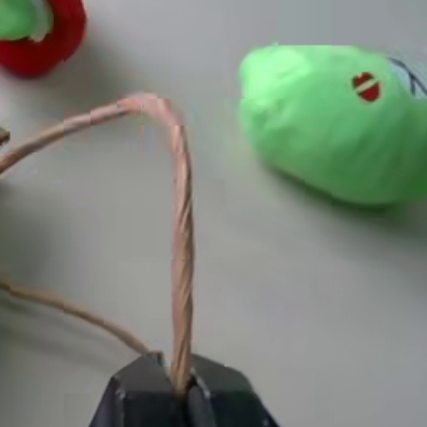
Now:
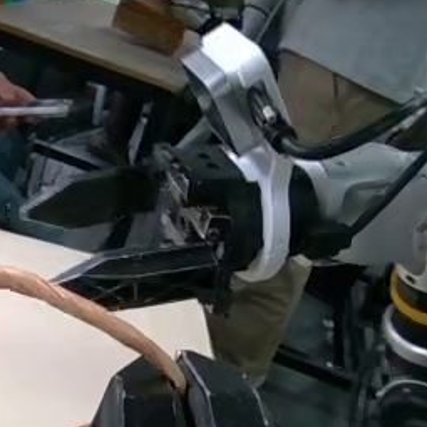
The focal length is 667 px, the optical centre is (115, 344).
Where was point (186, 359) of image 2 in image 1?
on the gripper
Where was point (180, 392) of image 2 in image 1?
on the gripper
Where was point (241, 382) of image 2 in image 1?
on the gripper
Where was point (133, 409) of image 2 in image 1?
on the gripper
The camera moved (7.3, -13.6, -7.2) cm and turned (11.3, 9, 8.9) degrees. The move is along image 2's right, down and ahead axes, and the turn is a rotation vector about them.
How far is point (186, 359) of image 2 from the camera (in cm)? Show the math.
In image 1: it moves with the camera, so can't triangulate
Depth by eye ≈ 8.7 cm
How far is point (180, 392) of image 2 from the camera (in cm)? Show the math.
In image 1: it moves with the camera, so can't triangulate
Depth by eye ≈ 8.1 cm
